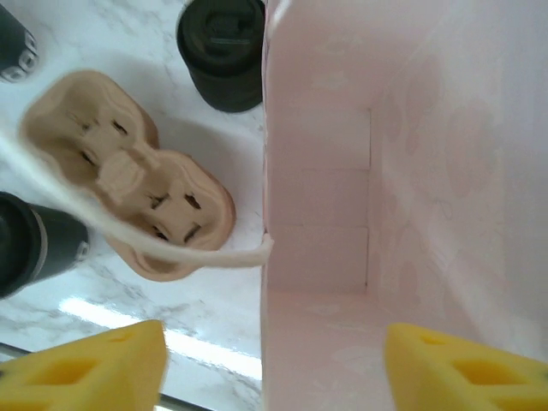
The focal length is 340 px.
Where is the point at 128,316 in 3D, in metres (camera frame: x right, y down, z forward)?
(-0.160, 0.118, 0.366)

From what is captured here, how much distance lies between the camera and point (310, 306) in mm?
314

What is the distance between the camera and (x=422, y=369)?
0.07 metres

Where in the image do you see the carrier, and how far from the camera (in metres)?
(128,180), 0.298 metres

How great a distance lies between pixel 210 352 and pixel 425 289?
237mm

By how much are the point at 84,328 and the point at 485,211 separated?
0.39 metres

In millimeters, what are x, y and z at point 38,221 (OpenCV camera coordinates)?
(-191, 11, 272)

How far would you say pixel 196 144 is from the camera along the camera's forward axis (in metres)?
0.38

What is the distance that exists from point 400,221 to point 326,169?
114mm

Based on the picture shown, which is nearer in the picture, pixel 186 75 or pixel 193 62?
pixel 193 62

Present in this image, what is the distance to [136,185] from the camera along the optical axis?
0.30 metres

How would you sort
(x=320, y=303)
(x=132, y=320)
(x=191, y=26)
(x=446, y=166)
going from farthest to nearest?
1. (x=132, y=320)
2. (x=320, y=303)
3. (x=191, y=26)
4. (x=446, y=166)

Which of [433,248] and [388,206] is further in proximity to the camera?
[388,206]

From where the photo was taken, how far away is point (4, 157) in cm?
37.9

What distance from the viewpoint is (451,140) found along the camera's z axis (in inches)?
8.17

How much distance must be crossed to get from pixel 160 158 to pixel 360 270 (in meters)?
0.23

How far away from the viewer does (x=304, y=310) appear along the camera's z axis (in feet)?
0.98

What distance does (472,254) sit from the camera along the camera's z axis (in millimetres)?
187
